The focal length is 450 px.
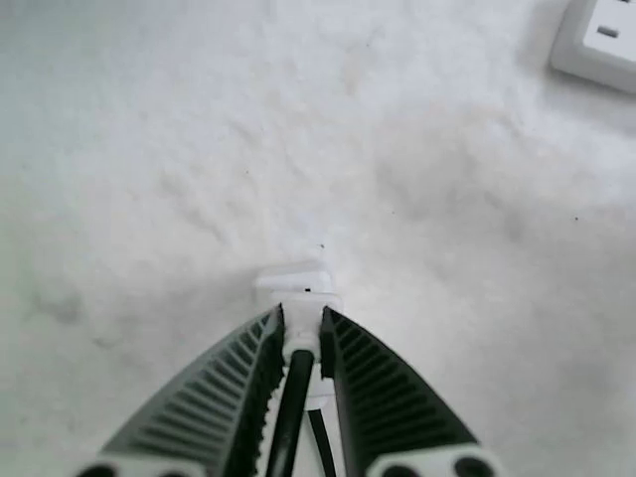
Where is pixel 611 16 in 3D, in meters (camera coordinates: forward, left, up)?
(0.154, -0.101, 0.077)

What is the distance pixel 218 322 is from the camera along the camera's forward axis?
18.8 centimetres

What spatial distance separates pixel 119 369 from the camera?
19.2 centimetres

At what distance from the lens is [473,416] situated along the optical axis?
18.4 centimetres

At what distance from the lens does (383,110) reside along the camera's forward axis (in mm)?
180

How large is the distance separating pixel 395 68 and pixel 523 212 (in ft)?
0.251

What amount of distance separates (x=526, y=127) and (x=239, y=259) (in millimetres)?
126

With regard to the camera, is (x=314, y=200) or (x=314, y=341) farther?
(x=314, y=200)

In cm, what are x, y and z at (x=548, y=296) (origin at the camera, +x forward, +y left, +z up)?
(18.0, -9.2, -2.3)

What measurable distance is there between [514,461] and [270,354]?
0.129 meters

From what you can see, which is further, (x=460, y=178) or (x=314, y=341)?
(x=460, y=178)

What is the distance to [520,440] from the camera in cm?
18.4

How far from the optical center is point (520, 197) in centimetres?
17.9

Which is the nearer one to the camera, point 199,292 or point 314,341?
point 314,341

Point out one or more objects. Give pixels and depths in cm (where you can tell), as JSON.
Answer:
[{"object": "white two-prong plug", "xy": [296, 286]}, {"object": "white outlet socket", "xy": [598, 39], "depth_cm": 15.5}]

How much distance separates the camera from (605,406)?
181 mm

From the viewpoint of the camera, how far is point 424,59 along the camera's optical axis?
178mm

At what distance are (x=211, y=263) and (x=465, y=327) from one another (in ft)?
0.353
